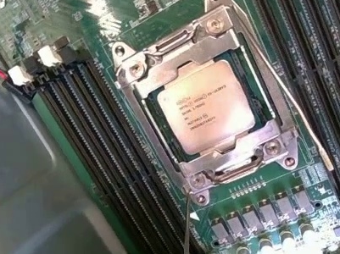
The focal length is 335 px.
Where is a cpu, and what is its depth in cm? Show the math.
Location: (206, 107)
Edge pixels: (168, 124), (241, 87)
Span in the image = √((241 − 168)² + (124 − 87)²) = 82 px
Actual span ≈ 4.4 cm
Depth = focal length × actual span / span in the image = 335 × 4.4 / 82 = 18.0 cm
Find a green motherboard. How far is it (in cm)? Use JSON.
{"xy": [4, 5], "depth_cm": 17.7}
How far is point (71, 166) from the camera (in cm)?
20.8
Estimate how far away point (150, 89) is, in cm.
17.5
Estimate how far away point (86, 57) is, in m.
0.175
